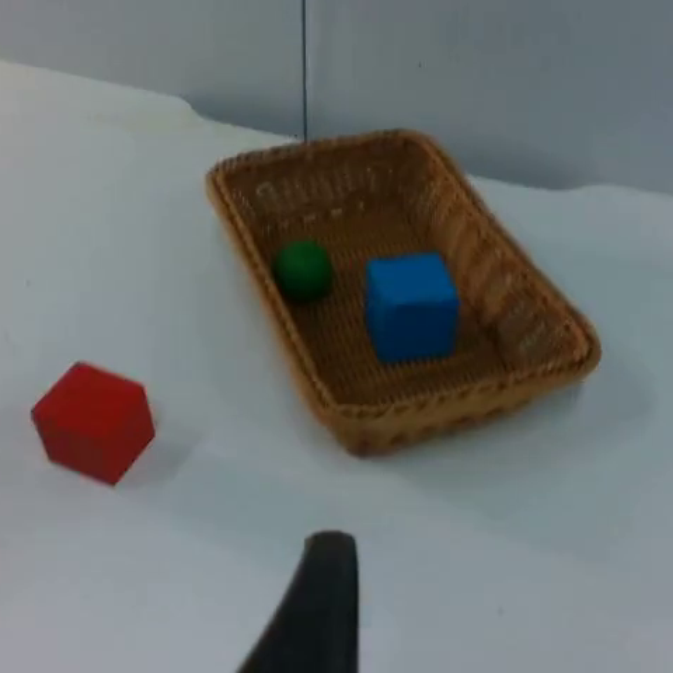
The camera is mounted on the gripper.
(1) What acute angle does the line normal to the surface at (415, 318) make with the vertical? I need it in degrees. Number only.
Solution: 89
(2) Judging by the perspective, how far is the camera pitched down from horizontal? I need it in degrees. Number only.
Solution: 44
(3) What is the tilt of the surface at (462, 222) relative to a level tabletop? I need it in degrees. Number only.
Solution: 72
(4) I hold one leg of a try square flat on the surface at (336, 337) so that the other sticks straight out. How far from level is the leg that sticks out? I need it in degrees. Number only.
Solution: 90
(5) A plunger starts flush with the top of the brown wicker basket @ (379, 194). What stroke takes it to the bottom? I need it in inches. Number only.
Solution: 2
